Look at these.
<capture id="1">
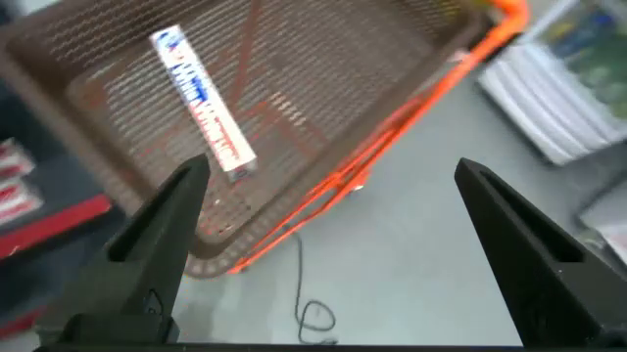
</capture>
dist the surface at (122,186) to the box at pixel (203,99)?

About 5.6in.

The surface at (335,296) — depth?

About 42.5in.

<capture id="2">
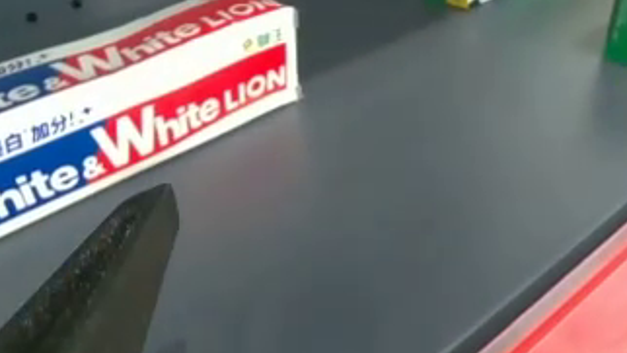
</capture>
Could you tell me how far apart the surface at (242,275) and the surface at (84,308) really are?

About 4.5in.

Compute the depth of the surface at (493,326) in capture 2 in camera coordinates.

About 7.2in.

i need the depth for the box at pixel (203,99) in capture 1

About 15.3in.

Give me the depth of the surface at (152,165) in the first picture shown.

About 15.6in.

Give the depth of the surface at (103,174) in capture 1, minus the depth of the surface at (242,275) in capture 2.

3.9in.

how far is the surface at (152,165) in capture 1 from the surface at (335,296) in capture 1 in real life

About 33.2in.

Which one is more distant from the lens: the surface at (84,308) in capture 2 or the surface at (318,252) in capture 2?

The surface at (318,252) in capture 2.

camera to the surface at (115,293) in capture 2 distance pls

About 3.9in.

